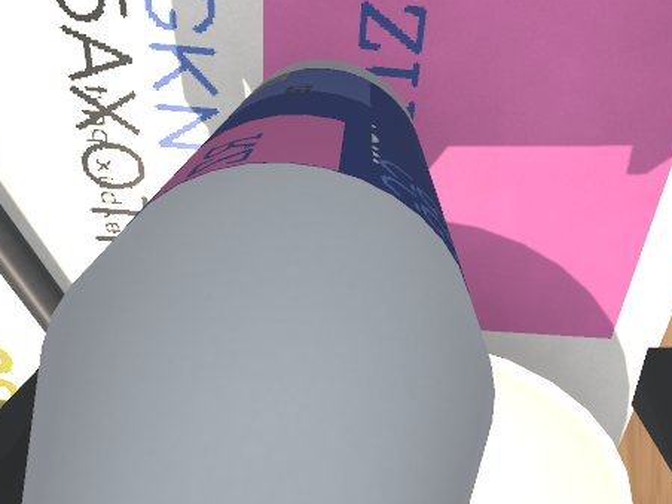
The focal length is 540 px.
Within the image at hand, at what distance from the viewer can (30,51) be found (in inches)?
5.52

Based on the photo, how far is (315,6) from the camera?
132 millimetres

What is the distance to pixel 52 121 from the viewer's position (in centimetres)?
14.8

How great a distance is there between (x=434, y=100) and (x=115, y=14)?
0.262 feet

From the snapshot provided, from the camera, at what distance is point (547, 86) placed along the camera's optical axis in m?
0.136

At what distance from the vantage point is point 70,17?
0.136 m

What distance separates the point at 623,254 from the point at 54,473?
159 mm

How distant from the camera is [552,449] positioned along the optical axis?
6.60 inches

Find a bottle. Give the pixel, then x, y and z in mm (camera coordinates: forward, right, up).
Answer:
(263, 379), at (39, -5, -9)

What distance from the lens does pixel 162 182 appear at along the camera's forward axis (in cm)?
15.4

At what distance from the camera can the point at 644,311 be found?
0.542ft

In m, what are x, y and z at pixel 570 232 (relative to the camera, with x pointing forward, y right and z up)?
(0.154, 0.069, 0.006)

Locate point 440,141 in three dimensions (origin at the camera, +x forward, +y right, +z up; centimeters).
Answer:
(14.5, 2.8, 3.0)
